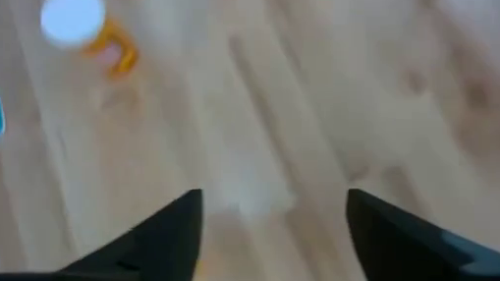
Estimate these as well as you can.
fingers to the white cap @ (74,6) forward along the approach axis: 15.0 centimetres
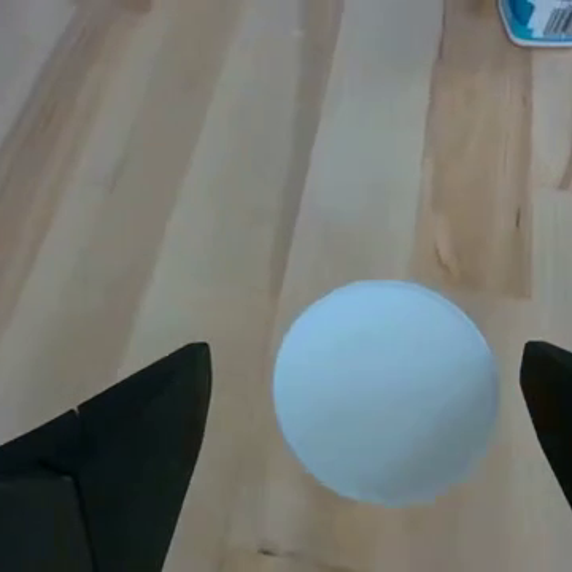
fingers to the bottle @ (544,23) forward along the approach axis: 15.0 centimetres
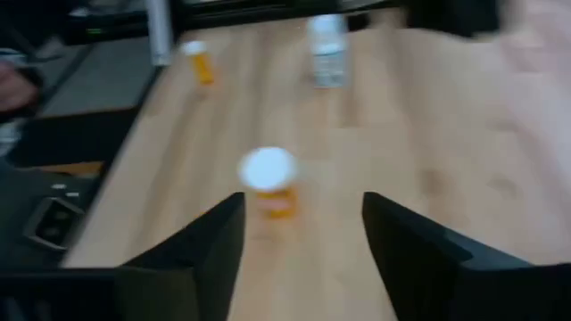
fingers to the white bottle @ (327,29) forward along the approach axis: 28.4 centimetres
